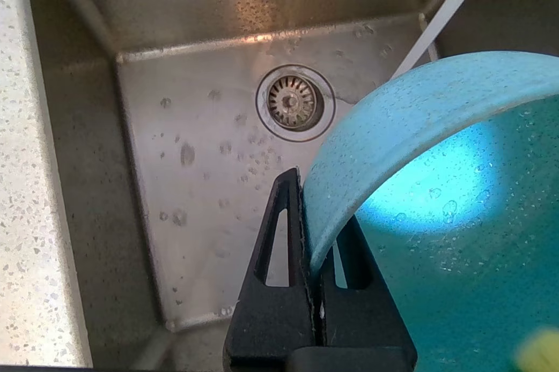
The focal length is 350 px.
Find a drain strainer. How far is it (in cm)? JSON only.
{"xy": [294, 99], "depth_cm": 51.6}
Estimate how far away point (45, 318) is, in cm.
24.1
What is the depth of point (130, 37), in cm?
46.5
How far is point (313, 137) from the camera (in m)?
0.51
